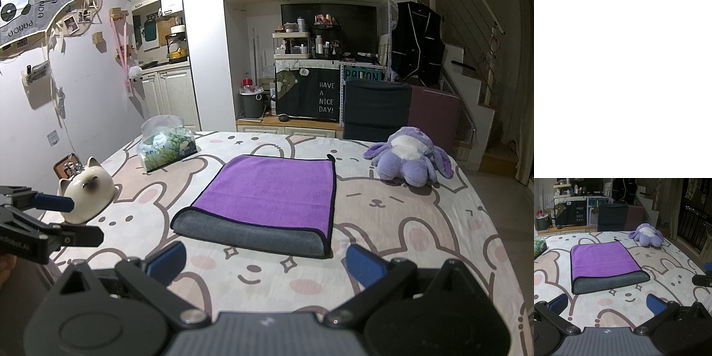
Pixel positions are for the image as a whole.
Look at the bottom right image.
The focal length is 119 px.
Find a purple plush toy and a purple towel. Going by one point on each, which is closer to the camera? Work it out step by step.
Purple plush toy: pixel (647, 237), depth ≈ 66.2 cm
Purple towel: pixel (602, 259), depth ≈ 54.5 cm
Comparison: 54.5 < 66.2
Closer: purple towel
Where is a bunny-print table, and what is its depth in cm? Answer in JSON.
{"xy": [623, 303], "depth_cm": 37.0}
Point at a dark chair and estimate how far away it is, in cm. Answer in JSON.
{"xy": [612, 218], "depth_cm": 135.3}
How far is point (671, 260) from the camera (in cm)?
60.1
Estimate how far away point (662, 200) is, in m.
2.454
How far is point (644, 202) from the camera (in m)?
2.109
